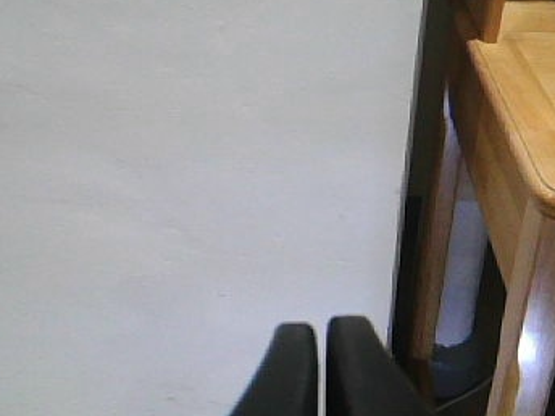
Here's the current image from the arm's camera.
<question>Determine whether the white wall at column 112, row 115 is positioned farther from the camera than the spot at column 221, row 391. Return a boolean.</question>
<answer>False</answer>
<question>Give the 3D distance separating the spot at column 381, row 205 and the white wall at column 112, row 115.</question>
<answer>12 inches.</answer>
<question>Tell me how far into the scene the spot at column 381, row 205 sits, measured from the camera.</question>
<answer>36 inches.</answer>
<question>In this picture, how far from the camera is the spot at column 534, row 370?</question>
<answer>26 inches.</answer>
<question>Could you estimate how far the spot at column 462, row 97 is from the camera?</question>
<answer>33 inches.</answer>
<question>Give an estimate of the distance between the spot at column 462, row 97 and the spot at column 534, row 370.</question>
<answer>12 inches.</answer>
<question>The spot at column 144, row 149 from the spot at column 221, row 391, distance?</question>
<answer>14 inches.</answer>
<question>is the camera less than 10 inches away from the spot at column 542, row 276
Return a boolean.</question>
<answer>False</answer>
